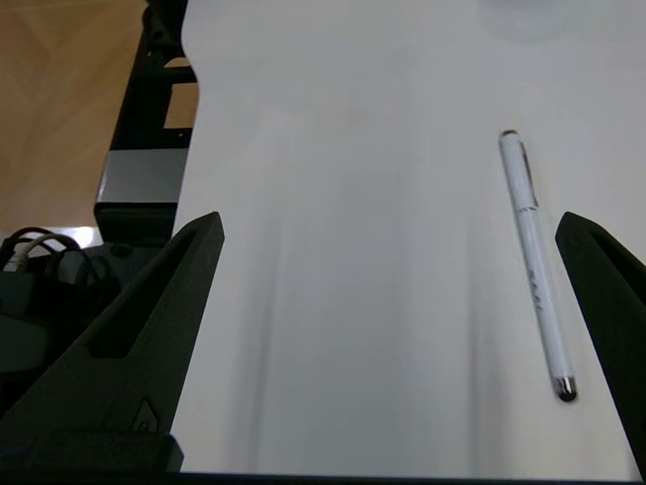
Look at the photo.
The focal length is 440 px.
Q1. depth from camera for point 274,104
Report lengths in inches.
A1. Roughly 11.8 inches from the viewpoint.

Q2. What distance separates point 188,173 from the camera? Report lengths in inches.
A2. Roughly 11.5 inches from the viewpoint.

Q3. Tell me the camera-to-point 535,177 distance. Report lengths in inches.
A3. About 9.6 inches from the camera.

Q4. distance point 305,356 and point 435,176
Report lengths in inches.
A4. My estimate is 5.1 inches.

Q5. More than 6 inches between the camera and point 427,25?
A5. Yes

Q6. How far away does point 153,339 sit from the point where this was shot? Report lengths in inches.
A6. Point 153,339 sits about 3.3 inches away.

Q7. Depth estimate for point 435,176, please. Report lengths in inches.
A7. Close to 10.1 inches.

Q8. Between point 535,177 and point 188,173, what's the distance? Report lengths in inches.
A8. My estimate is 8.5 inches.

